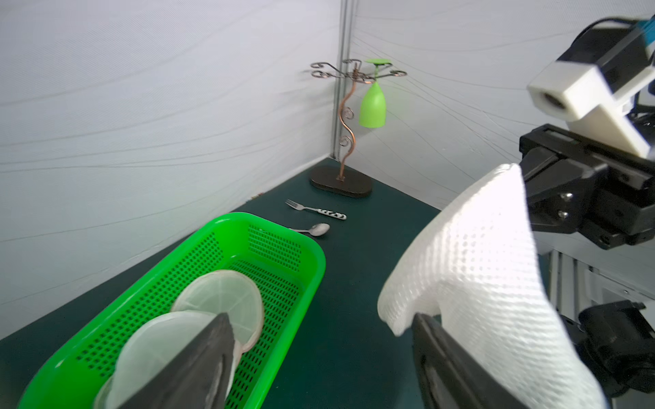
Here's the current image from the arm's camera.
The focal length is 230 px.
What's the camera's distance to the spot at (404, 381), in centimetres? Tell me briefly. Close to 37.1cm.
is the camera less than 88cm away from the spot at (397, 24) yes
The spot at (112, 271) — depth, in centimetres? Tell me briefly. About 47.4cm from the camera.
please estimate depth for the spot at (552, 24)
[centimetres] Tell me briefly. Depth: 45.3cm.
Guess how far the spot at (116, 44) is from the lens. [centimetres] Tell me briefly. The camera is 35.3cm from the spot at (116, 44).
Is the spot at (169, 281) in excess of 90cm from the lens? no
